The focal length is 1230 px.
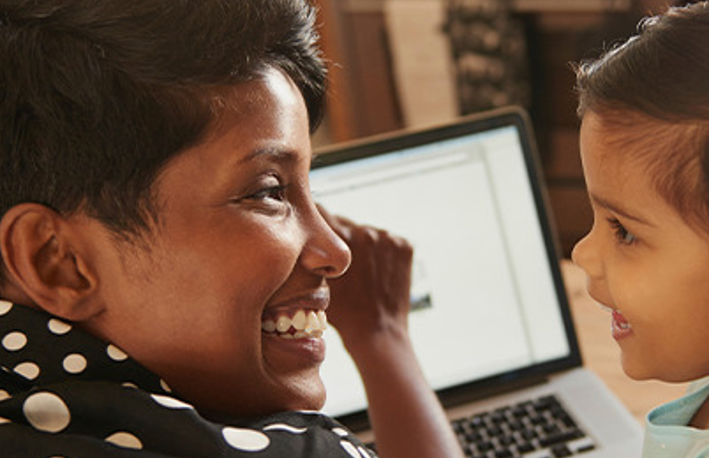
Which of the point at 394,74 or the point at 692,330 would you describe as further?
the point at 394,74

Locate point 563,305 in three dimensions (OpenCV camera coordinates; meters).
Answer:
(0.22, 0.08, 1.29)

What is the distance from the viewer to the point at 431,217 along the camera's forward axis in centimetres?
129

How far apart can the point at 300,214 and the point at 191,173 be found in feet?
0.35

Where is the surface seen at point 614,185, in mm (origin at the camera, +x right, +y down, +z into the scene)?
(181, -30, 847)

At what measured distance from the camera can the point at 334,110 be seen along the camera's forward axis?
3.65 meters

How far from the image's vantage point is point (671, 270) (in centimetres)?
83

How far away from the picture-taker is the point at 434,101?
3344mm

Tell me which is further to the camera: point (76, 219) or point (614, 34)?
point (614, 34)

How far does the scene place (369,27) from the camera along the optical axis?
3384mm

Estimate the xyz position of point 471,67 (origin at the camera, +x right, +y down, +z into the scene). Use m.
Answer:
(0.30, -0.42, 3.19)

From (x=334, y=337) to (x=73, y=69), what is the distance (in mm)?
568

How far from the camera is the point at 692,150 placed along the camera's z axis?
80cm

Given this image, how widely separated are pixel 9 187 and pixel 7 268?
61 mm

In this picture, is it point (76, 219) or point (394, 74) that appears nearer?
point (76, 219)

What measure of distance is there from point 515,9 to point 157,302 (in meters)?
2.39

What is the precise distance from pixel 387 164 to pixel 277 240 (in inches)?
18.0

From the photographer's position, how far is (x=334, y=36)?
350 centimetres

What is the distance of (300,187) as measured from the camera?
0.88 m

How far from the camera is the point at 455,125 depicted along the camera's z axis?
1289mm

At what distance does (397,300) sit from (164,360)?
1.17 ft
